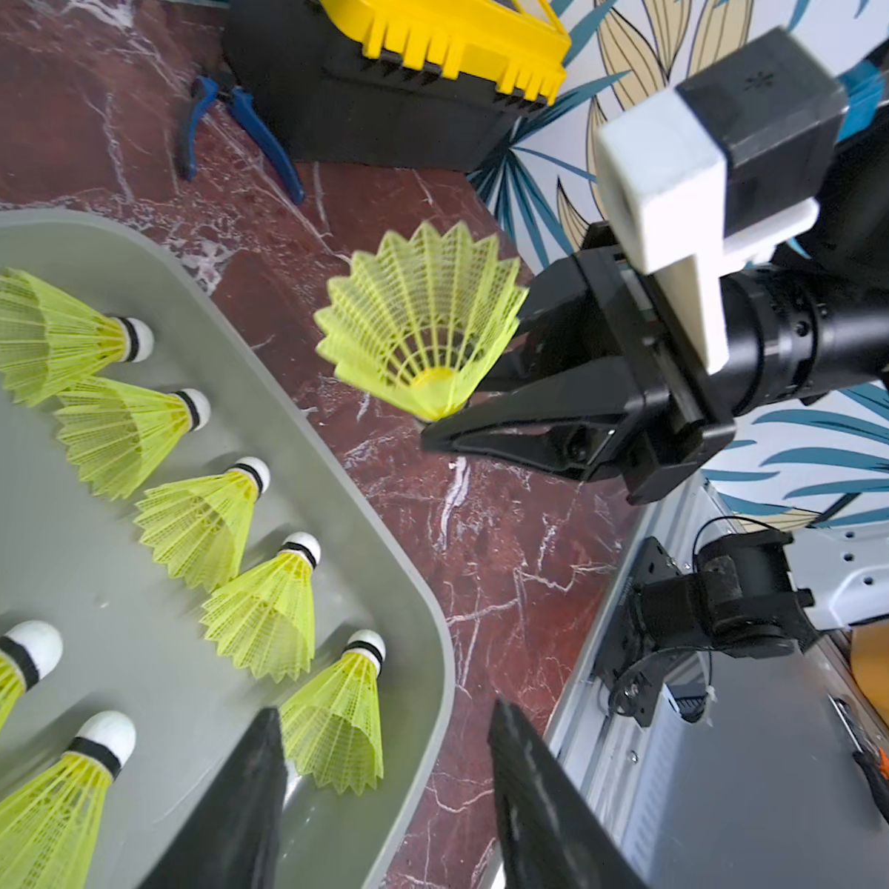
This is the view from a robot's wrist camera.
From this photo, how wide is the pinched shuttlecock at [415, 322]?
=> 0.060 m
